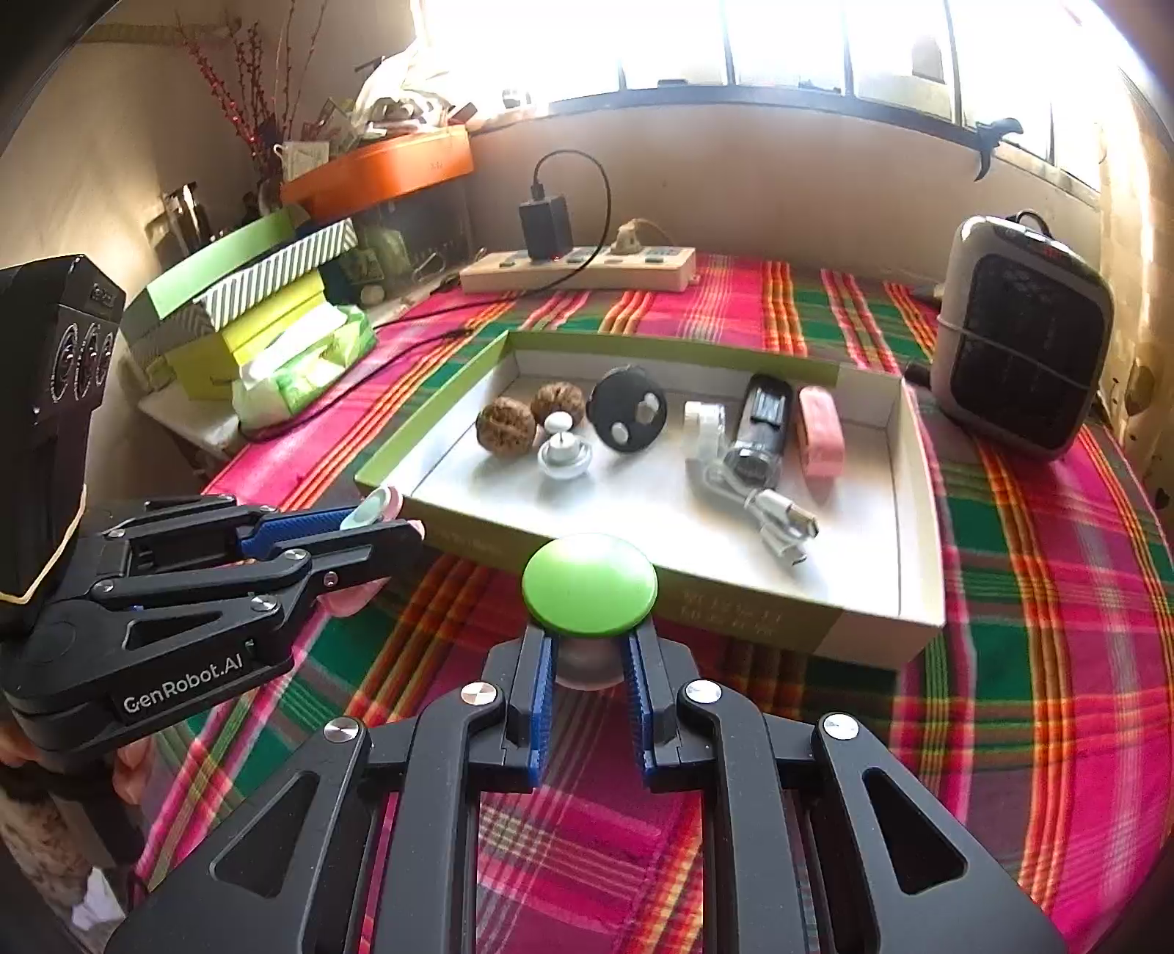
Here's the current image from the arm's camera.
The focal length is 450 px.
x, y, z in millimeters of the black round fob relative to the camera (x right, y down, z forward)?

(20, -42, 217)

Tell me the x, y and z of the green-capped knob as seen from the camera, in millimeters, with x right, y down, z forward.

(1, 22, 106)

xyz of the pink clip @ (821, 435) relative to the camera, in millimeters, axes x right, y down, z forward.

(107, -25, 182)

